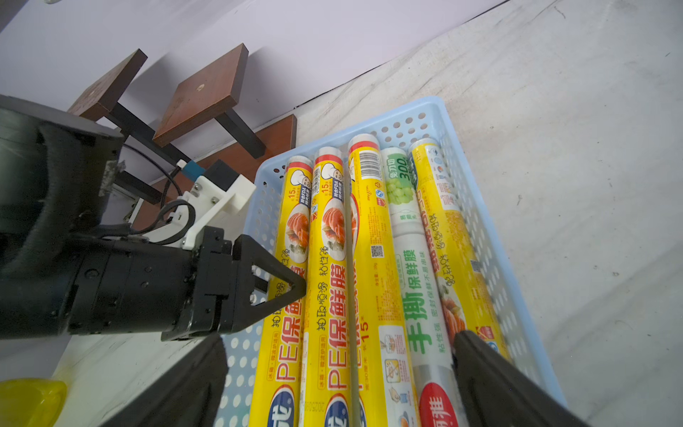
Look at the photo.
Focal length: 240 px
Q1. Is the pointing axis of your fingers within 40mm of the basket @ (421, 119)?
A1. no

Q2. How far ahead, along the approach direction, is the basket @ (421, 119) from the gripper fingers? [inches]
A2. 9.4

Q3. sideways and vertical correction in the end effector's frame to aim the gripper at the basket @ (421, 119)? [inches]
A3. 3.9 to the right, 2.0 up

